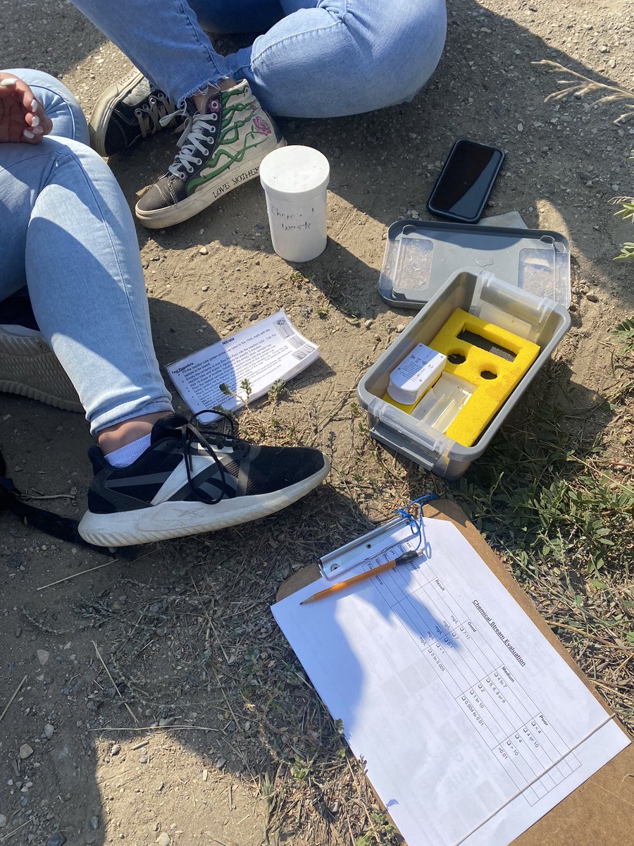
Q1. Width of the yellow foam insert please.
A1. The yellow foam insert is roughly 0.143 m across.

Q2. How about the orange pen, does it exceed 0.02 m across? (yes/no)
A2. No.

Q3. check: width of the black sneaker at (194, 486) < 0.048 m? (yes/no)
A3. No.

